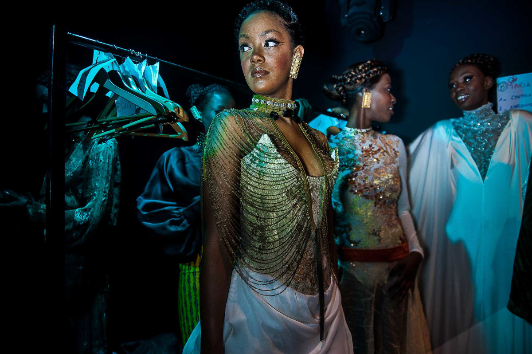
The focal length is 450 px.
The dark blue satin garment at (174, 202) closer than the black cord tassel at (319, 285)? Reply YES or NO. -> NO
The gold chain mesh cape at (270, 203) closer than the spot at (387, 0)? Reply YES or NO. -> YES
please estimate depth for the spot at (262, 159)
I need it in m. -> 1.171
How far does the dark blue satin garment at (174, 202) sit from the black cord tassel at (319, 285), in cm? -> 80.5
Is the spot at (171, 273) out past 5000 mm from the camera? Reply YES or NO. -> NO
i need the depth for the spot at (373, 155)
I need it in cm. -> 202.3
